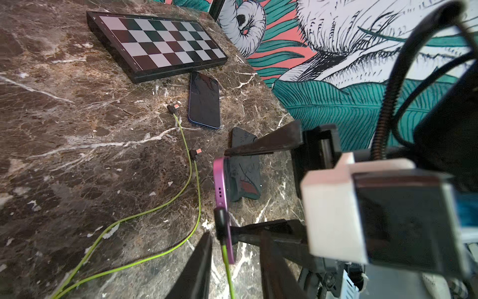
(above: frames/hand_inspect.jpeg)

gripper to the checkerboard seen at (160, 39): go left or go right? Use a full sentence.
Relative to my fingers, the checkerboard seen at (160, 39) is on my left.
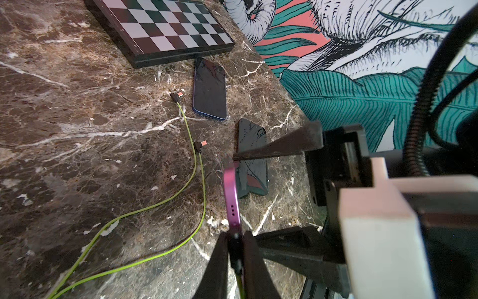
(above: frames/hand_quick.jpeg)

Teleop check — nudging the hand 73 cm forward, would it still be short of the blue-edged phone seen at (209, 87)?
No.
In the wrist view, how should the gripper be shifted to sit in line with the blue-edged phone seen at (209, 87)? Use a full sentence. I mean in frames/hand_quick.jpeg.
The sideways and vertical offset from the gripper's axis to the blue-edged phone seen at (209, 87) is 5.2 cm left and 2.9 cm up.
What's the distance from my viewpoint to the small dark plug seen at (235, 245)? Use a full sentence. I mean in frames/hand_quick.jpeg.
The small dark plug seen at (235, 245) is at a depth of 8.6 cm.
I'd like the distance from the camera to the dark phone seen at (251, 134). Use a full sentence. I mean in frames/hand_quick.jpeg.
In camera coordinates, the dark phone seen at (251, 134) has a depth of 35.9 cm.
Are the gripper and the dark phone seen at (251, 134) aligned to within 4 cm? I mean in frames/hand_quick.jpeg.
No.
